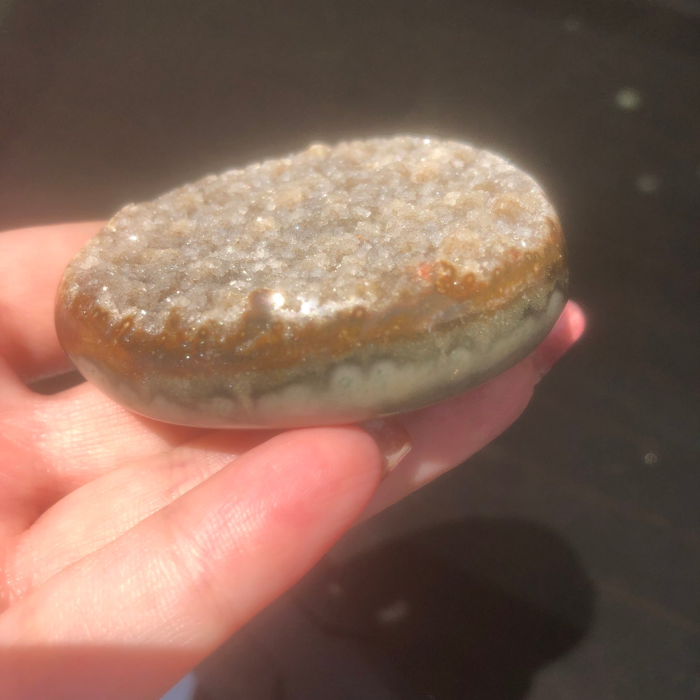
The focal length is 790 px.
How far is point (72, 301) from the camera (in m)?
0.105
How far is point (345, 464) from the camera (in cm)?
9.7
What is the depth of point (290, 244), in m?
0.106
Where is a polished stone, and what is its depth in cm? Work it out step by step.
Position in the image: (318, 287)
Edges: (59, 329), (560, 245)
Size in pixels = √((560 - 59)² + (329 - 245)²) = 508 px
Actual size ≈ 6.5 cm
Depth = focal length · actual size / size in pixels = 790 · 6.5 / 508 = 10.1 cm
